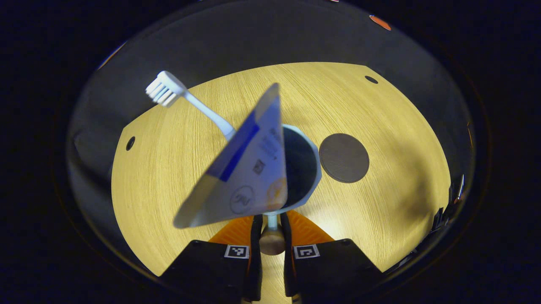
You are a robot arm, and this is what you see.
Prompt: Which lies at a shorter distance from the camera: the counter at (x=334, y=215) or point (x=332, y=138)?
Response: counter at (x=334, y=215)

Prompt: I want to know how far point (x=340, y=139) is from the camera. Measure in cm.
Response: 21.7

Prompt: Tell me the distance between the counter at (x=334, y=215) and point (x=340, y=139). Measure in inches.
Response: 5.8

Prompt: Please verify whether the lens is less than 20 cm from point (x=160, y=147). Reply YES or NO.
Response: NO

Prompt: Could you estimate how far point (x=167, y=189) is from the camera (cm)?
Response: 19.7

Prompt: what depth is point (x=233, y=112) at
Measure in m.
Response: 0.256

